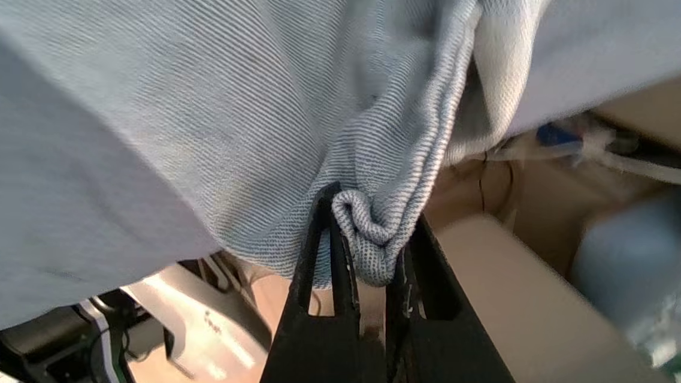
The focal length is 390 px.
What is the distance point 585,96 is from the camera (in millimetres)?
278

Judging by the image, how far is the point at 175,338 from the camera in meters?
0.74

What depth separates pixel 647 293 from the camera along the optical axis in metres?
0.80

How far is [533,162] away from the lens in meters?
1.04

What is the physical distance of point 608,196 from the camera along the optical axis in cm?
92.2

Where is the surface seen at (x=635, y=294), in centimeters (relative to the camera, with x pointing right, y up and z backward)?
(61.5, -21.5, -81.2)

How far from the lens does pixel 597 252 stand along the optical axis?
86.5cm

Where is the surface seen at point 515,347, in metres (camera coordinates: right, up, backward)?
(0.368, -0.328, -0.812)

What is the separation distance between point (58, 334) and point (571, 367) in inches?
37.80

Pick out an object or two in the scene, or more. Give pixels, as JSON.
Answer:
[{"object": "jeans", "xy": [184, 98]}]

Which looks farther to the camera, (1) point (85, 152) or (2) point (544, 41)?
(2) point (544, 41)

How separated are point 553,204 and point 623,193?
0.14 meters

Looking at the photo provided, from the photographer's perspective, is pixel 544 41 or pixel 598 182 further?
pixel 598 182

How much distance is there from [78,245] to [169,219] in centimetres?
3.6

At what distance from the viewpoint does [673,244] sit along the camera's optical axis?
816 millimetres

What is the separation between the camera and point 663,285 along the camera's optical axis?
78.1 cm

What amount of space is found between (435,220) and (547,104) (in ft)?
2.69

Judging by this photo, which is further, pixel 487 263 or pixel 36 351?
pixel 487 263
